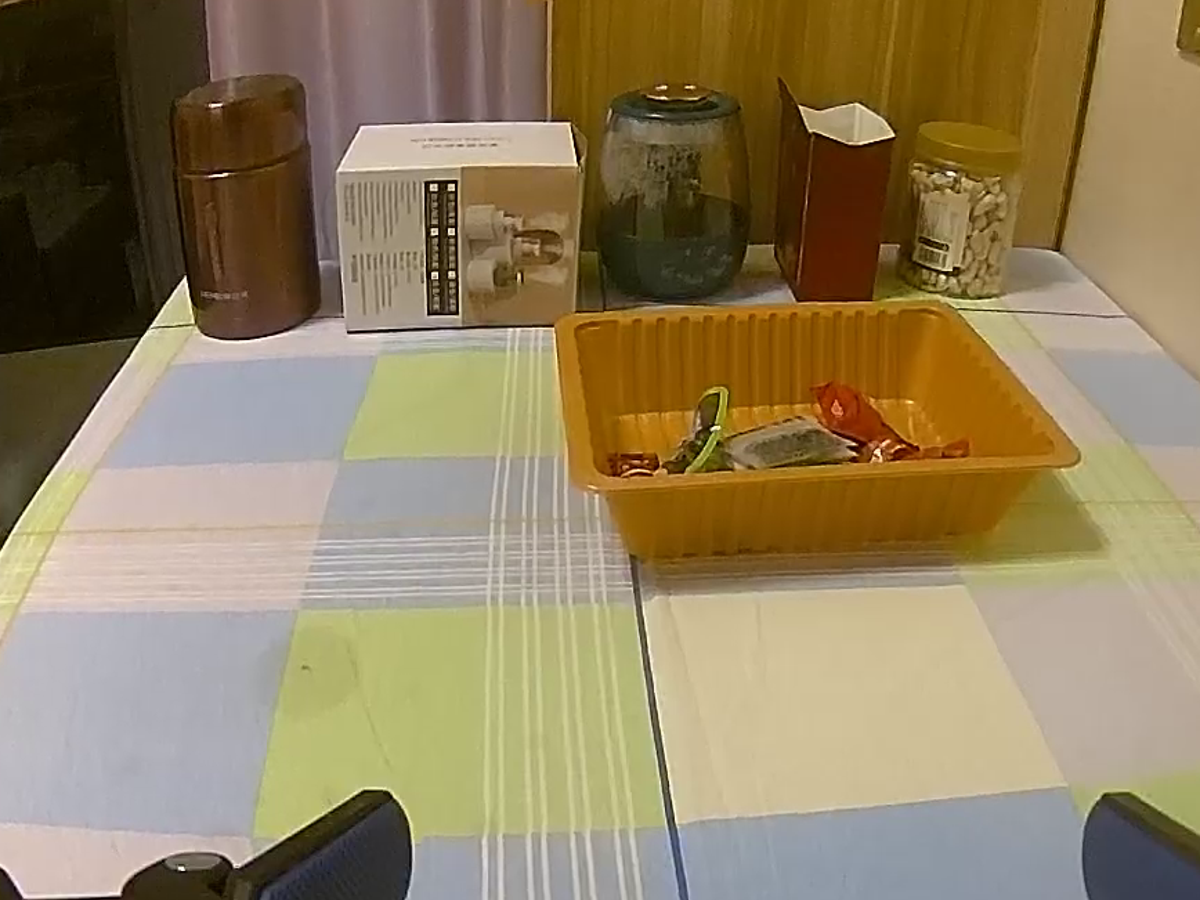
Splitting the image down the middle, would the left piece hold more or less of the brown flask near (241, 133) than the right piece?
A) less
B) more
B

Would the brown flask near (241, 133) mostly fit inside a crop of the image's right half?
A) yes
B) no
B

